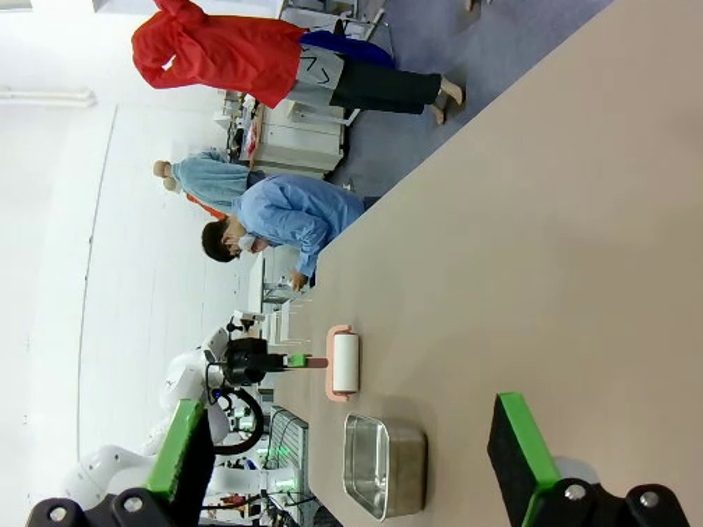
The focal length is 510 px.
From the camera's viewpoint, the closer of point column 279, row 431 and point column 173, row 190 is point column 279, row 431.
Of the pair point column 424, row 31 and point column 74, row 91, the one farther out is point column 74, row 91.
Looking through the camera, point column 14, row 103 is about 12 ft away.
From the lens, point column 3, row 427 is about 11 ft away.
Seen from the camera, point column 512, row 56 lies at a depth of 6 ft.
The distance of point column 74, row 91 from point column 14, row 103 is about 2 ft.
